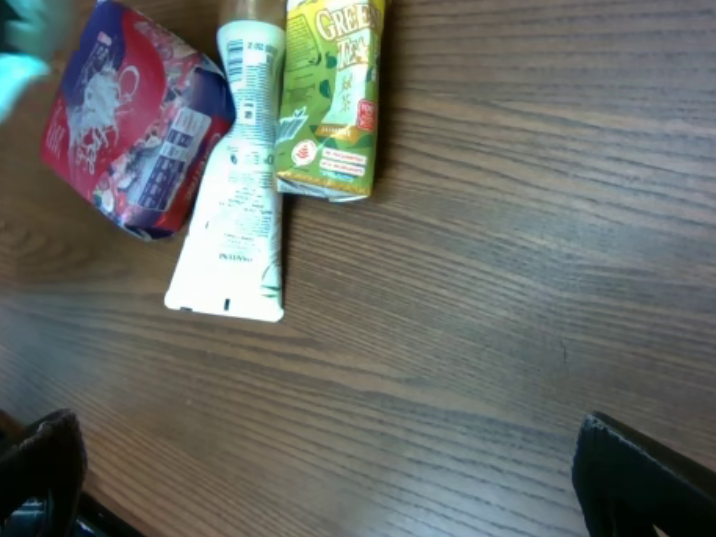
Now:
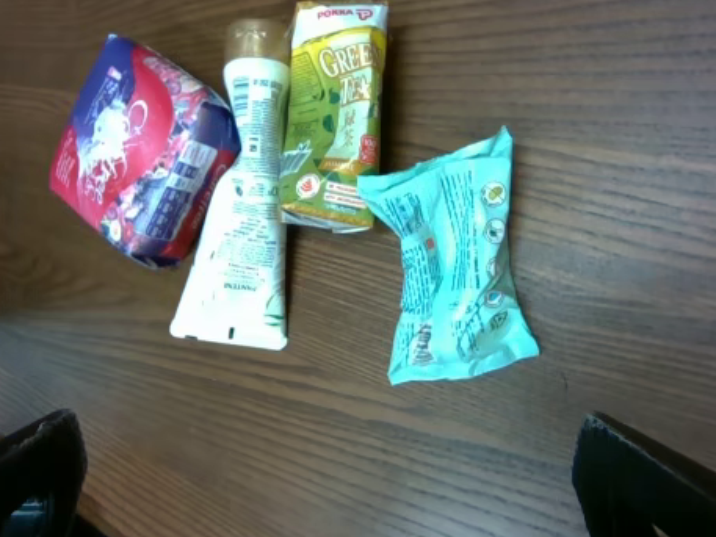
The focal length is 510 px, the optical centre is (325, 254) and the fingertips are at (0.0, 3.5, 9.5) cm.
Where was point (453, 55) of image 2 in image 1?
[454, 17]
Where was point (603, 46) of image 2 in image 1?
[610, 6]
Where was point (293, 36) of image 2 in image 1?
out of view
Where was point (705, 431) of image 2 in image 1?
[704, 398]
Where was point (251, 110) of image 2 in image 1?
[246, 75]
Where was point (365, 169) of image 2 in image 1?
[363, 135]
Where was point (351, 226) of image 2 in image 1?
[348, 194]
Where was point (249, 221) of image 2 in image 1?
[244, 190]
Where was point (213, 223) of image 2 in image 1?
[208, 192]
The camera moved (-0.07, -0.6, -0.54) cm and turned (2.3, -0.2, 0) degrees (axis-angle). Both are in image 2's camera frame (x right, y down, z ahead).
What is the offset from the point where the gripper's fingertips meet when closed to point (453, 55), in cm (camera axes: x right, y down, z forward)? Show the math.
In image 1: (454, 17)
Lens distortion: small
Without the rotation = (454, 17) rotated by (-2.3, 0.2, 0) degrees = (454, 41)
Disparity in y = 41 − 55 = -14 px
Pixels from centre = 41 − 254 = -213 px
Depth = (focal length × move down − pixels from centre × move ahead) ÷ disparity = (510 × (-0.6) − (-213) × (-0.54)) ÷ (-14) = (-306 − 115.02) ÷ (-14) = -421.02 ÷ (-14) = 30.1 cm
Right of the camera = (x − centre x) × depth ÷ focal length = (453 − 325) × 30.1 ÷ 510 = 7.6 cm
Down from the camera = (y − centre y) × depth ÷ focal length = (55 − 254) × 30.1 ÷ 510 = -11.7 cm
Offset = (right, down, depth) − fingertips = (7.6, -11.7, 30.1) − (0.0, 3.5, 9.5) = (7.6, -15.2, 20.6) cm
Between the fingers? no
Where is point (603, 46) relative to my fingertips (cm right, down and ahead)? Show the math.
In image 1: (610, 6)
Lens distortion: small
Without the rotation = (610, 6) rotated by (-2.3, 0.2, 0) degrees = (607, 30)
Disparity in y = 30 − 46 = -16 px
Pixels from centre = 30 − 254 = -224 px
Depth = (focal length × move down − pixels from centre × move ahead) ÷ disparity = (510 × (-0.6) − (-224) × (-0.54)) ÷ (-16) = (-306 − 120.96) ÷ (-16) = -426.96 ÷ (-16) = 26.7 cm
Right of the camera ≈ 14.7 cm
Down from the camera ≈ -11.0 cm
Offset = (right, down, depth) − fingertips = (14.7, -11.0, 26.7) − (0.0, 3.5, 9.5) = (14.7, -14.5, 17.2) cm
Between the fingers? no
